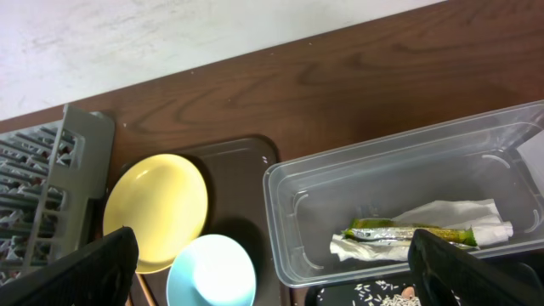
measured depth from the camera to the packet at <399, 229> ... 31 cm.
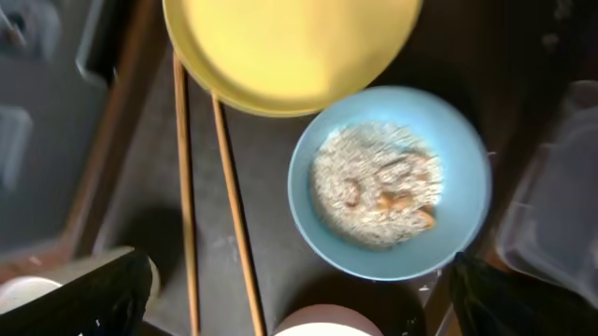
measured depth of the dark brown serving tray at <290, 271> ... 25 cm.
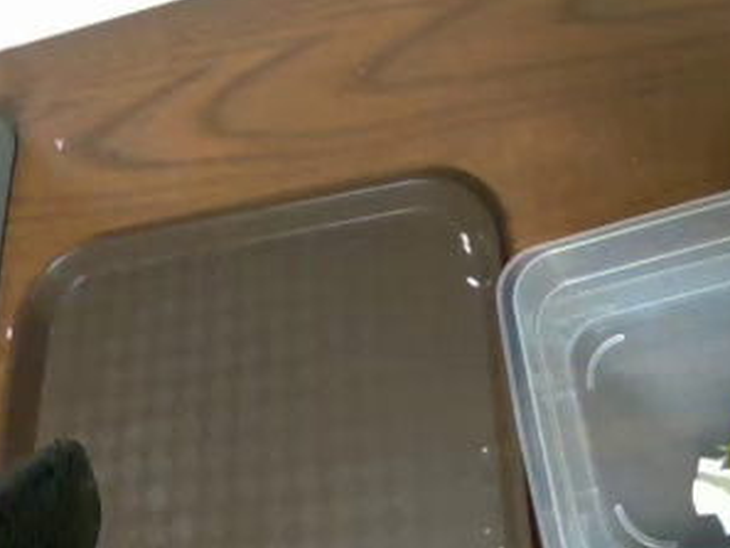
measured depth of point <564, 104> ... 44 cm.
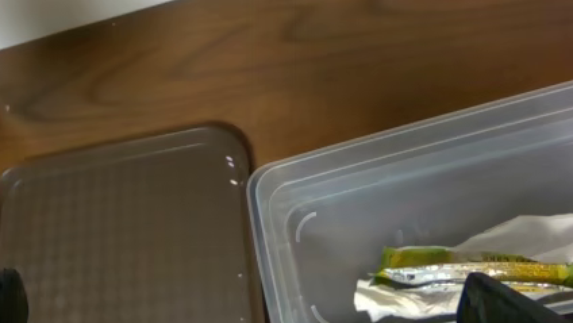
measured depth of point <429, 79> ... 43 cm.
